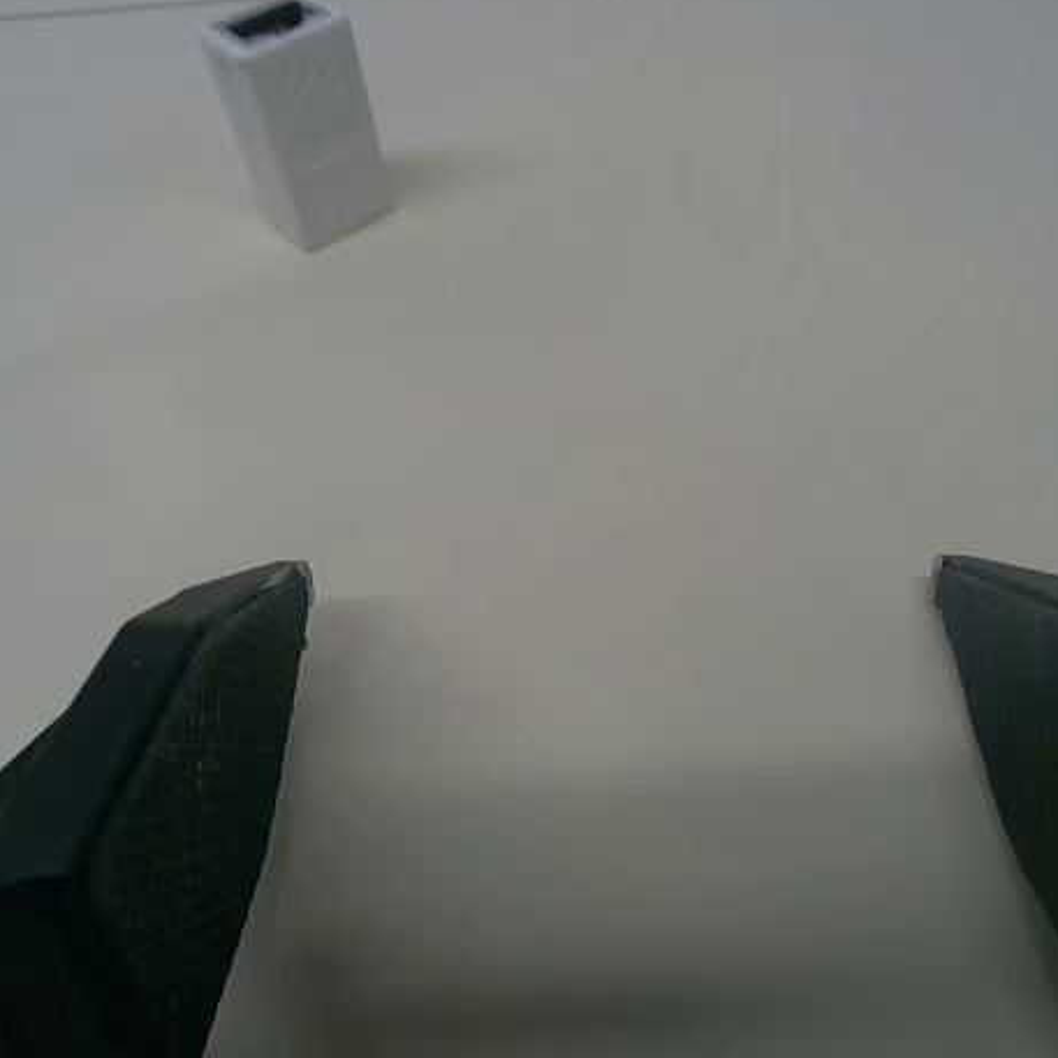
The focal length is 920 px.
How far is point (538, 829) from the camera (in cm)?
8.9
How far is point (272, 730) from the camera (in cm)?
8.3
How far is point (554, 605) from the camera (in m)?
0.10
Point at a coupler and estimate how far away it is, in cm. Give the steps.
Pixel: (297, 126)
Opposite edges: (237, 145), (368, 99)
Span in the image = sqrt((368 - 237)**2 + (145 - 99)**2) = 139 px
True span ~ 2.2 cm
Depth = focal length * true span / span in the image = 920 * 2.2 / 139 = 14.6 cm
